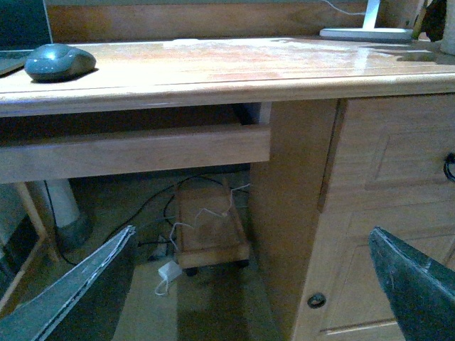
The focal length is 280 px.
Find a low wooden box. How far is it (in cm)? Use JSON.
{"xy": [215, 241], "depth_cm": 100.2}
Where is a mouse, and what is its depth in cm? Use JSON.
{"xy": [54, 62], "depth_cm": 32.0}
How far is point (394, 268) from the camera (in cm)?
8.7
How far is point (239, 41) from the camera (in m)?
0.64
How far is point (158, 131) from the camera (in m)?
0.33
